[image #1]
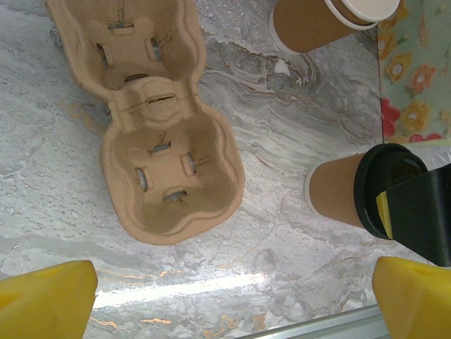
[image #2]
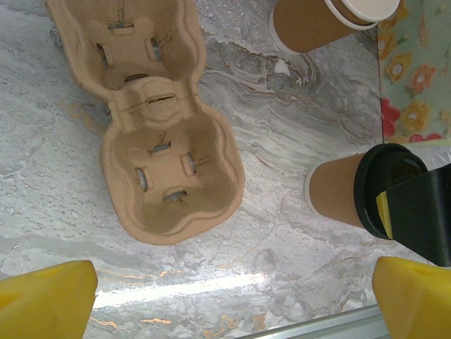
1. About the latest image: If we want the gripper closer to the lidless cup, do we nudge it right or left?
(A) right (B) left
A
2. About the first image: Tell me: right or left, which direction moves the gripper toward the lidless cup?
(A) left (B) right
B
